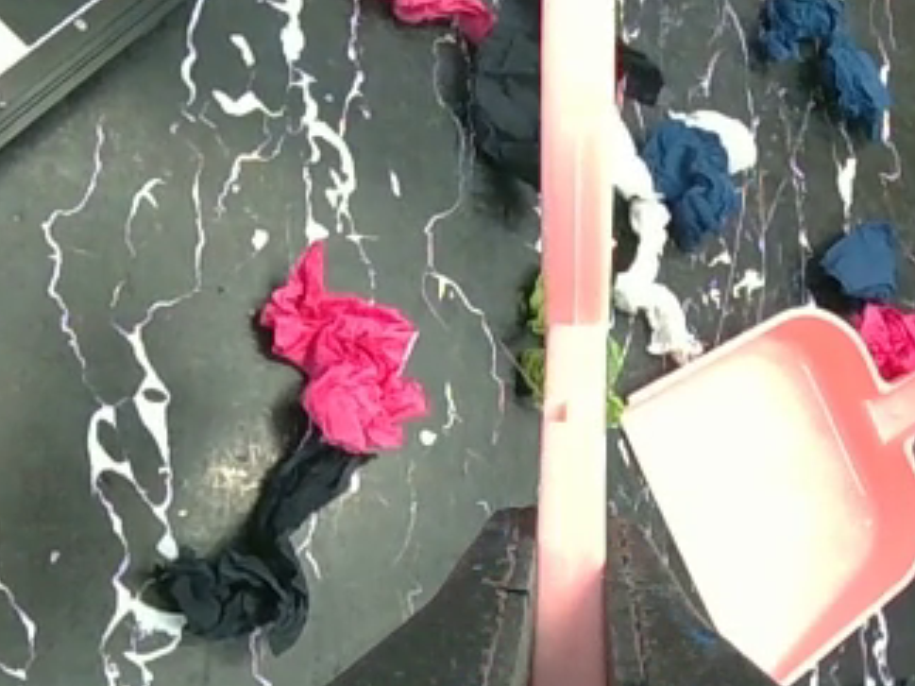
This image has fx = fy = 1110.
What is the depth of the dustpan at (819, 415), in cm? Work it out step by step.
Physical size ≈ 13.7 cm
Opposite edges: (768, 323), (910, 579)
Size in pixels = √((910 − 768)² + (579 − 323)²) = 293 px
Depth = focal length × physical size / size in pixels = 1110 × 13.7 / 293 = 51.9 cm
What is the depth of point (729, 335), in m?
0.507
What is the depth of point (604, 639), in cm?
11.8
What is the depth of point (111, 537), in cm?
33.4
